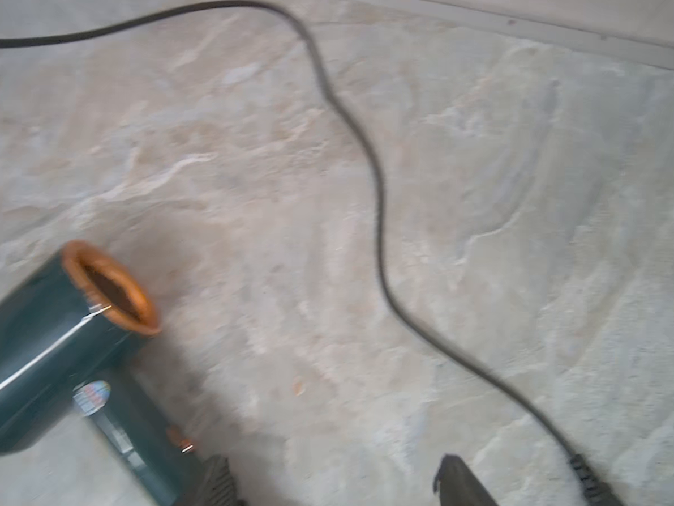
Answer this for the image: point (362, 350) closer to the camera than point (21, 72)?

yep

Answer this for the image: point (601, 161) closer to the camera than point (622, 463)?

nope

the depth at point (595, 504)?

24.8 cm

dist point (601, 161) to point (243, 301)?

30.0 cm

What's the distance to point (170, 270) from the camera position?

28.8 cm

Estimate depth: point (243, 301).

28.3 cm

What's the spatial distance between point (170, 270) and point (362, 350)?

15.5 cm

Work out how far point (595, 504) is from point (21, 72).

53.3 cm

